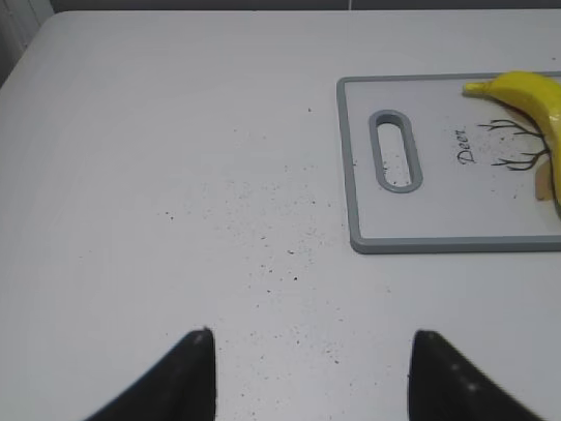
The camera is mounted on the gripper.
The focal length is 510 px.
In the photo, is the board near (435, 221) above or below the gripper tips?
The board near (435, 221) appears above the gripper tips in the photo.
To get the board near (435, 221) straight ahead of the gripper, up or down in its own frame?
You'd move down.
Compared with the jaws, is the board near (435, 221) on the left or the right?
Right, judging by the image.
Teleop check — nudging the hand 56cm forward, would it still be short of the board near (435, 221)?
no
